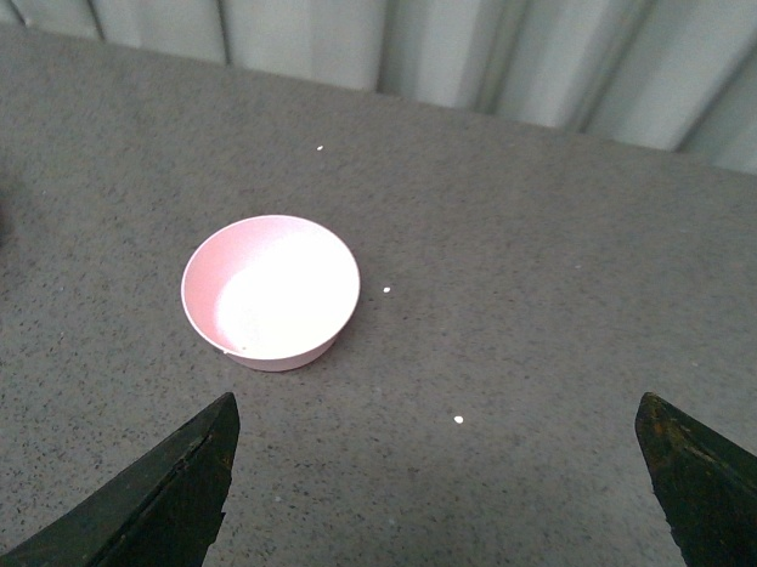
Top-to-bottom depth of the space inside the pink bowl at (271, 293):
2 in
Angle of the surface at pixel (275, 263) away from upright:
34°
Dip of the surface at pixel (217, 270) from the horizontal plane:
75°
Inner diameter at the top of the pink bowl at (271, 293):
5 in
